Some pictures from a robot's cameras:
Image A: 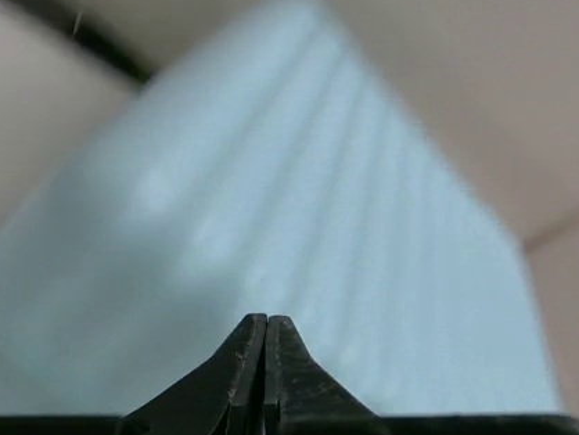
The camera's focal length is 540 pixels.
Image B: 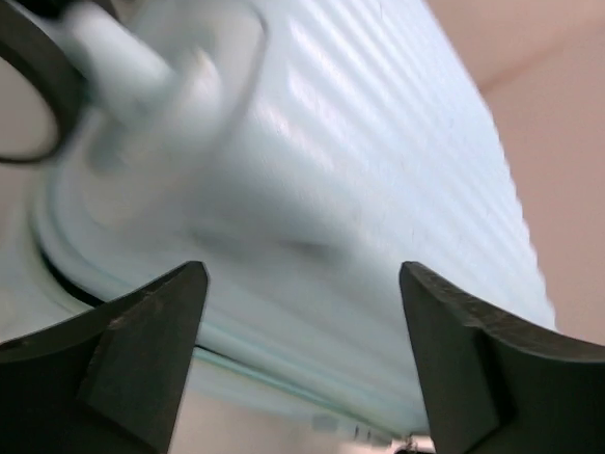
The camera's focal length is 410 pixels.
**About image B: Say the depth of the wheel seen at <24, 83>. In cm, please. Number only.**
11

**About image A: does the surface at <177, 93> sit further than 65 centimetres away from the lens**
no

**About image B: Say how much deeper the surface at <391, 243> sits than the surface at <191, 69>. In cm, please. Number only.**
5

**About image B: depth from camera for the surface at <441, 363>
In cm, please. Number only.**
10

